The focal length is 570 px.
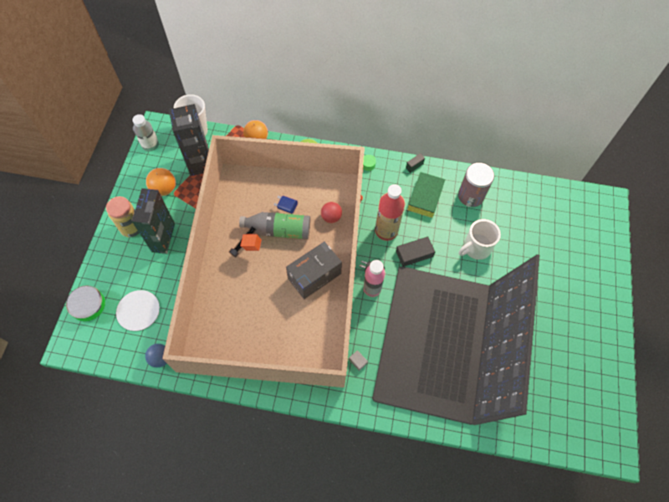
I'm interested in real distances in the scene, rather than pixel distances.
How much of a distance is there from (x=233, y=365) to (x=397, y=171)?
0.716 metres

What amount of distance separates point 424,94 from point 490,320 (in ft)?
2.543

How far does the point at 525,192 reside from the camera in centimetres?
157.6

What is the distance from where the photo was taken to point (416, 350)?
4.484 feet

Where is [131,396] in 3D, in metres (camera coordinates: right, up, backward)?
(-0.795, -0.572, -2.238)

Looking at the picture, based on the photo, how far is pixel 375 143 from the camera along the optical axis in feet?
6.716

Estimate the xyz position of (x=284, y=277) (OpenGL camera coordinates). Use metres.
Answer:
(-0.127, -0.067, -1.454)

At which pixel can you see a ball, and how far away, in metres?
(155, 356), 1.311 metres

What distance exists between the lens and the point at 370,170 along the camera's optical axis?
1599 mm

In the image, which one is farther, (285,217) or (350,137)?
(350,137)

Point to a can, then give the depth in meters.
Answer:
(85,303), 1.386 meters

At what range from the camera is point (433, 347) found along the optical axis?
1371 mm

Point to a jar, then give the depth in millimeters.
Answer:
[122,216], 1407 millimeters

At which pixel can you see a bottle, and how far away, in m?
[390,214], 1.381 m

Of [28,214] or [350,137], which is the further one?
[28,214]

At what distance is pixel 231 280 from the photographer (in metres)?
1.448

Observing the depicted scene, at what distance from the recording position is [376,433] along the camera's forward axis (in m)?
2.187

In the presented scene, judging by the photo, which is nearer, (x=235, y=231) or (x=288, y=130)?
(x=235, y=231)

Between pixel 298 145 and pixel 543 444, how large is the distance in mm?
934

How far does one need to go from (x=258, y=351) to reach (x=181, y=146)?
1.832 ft

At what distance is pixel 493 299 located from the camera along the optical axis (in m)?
1.388
